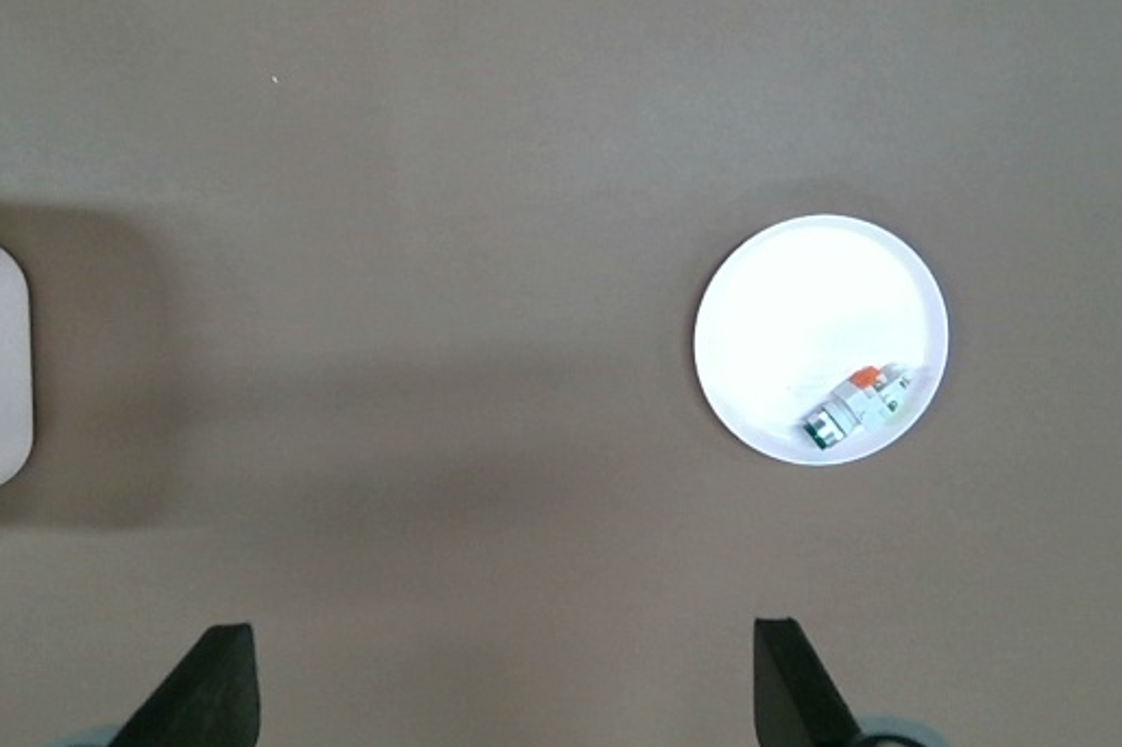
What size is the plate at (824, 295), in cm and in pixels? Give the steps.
Real size ≈ 18.3 cm
Opposite edges: (696, 340), (946, 340)
Apparent size = 946 − 696 = 250 px
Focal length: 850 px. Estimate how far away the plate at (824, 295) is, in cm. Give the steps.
Depth = focal length × real size ÷ apparent size = 850 × 18.3 ÷ 250 = 62.2 cm
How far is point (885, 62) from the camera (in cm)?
60.7
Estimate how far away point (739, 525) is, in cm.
65.2
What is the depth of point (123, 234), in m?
0.643
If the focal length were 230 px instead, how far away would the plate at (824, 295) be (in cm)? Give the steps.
Depth = focal length × real size ÷ apparent size = 230 × 18.3 ÷ 250 = 16.8 cm
